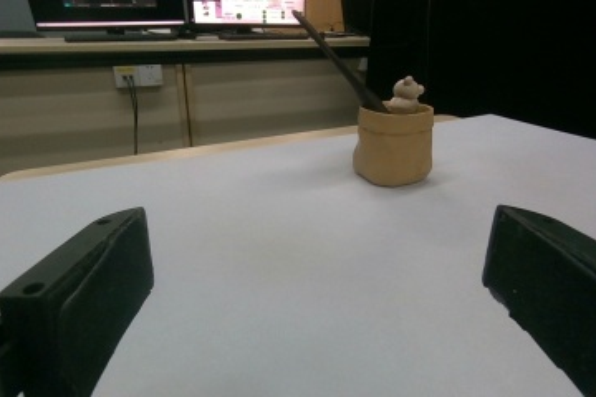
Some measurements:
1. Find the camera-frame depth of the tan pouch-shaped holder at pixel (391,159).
367 mm
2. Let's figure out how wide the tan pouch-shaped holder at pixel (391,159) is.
76 mm
